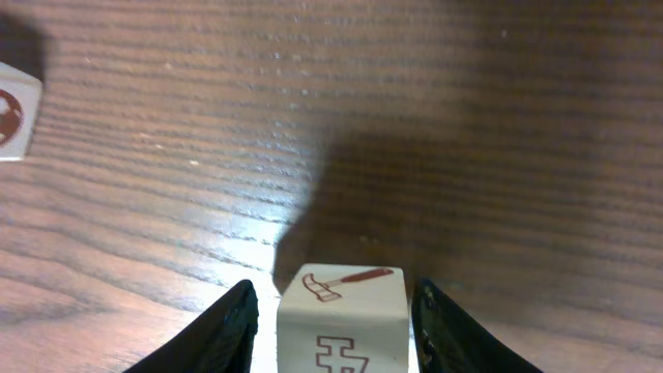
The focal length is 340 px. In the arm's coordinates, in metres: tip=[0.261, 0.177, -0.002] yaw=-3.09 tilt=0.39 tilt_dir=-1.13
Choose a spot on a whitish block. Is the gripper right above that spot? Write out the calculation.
Whitish block: at (342, 321)
Where the gripper would land: (327, 308)
Gap right in the picture ~ 0.005 m
Gap up in the picture ~ 0.005 m (as if seen from straight overhead; perspective puts the point's pixel below the landing spot)
Picture right, in the arm's axes = (cos(yaw), sin(yaw)) = (cos(-3.09), sin(-3.09)) = (-0.999, -0.052)
Picture up, in the arm's axes = (-sin(yaw), cos(yaw)) = (0.052, -0.999)
Move = gap right * picture right + gap up * picture up = 0.005 * (-0.999, -0.052) + 0.005 * (0.052, -0.999) = (-0.005, -0.005) m
Goal = tip + move = (0.261, 0.177) + (-0.005, -0.005) = (0.256, 0.172) m
Length of the move = sqrt((-0.005)**2 + (-0.005)**2) = 0.007 m
Lined up (within 0.02 m)? 0.007 < 0.02, so yes
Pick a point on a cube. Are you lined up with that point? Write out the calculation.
Cube: at (16, 118)
Where the gripper would land: (327, 308)
Gap right in the picture ~ -0.106 m
Gap up in the picture ~ 0.056 m
Picture right, in the arm's axes = (cos(yaw), sin(yaw)) = (cos(-3.09), sin(-3.09)) = (-0.999, -0.052)
Picture up, in the arm's axes = (-sin(yaw), cos(yaw)) = (0.052, -0.999)
Move = gap right * picture right + gap up * picture up = -0.106 * (-0.999, -0.052) + 0.056 * (0.052, -0.999) = (0.109, -0.050) m
Goal = tip + move = (0.261, 0.177) + (0.109, -0.050) = (0.370, 0.127) m
Length of the move = sqrt(0.109**2 + (-0.050)**2) = 0.120 m
Lined up (within 0.02 m)? 0.120 >= 0.02, so no
